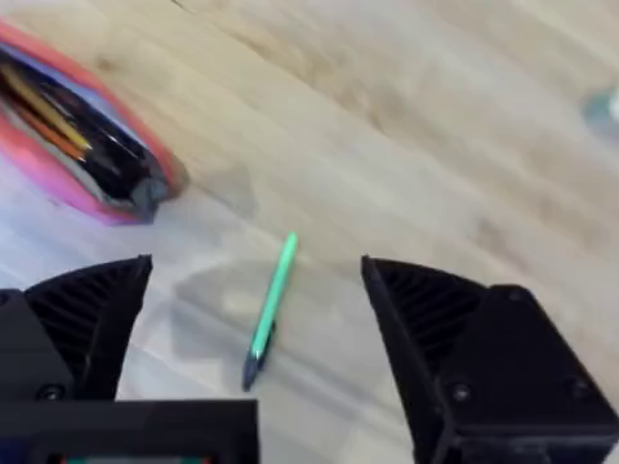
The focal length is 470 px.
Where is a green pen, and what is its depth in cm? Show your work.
Location: (265, 330)
Endpoints: (246, 390), (295, 234)
Size in pixels = √((295 - 246)² + (390 - 234)²) = 164 px
Real size ≈ 14.3 cm
Depth = focal length × real size / size in pixels = 470 × 14.3 / 164 = 41.0 cm
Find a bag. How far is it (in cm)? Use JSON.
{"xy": [35, 102], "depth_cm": 37.9}
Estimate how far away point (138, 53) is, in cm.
42.5
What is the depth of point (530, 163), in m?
0.448
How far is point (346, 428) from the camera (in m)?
0.421
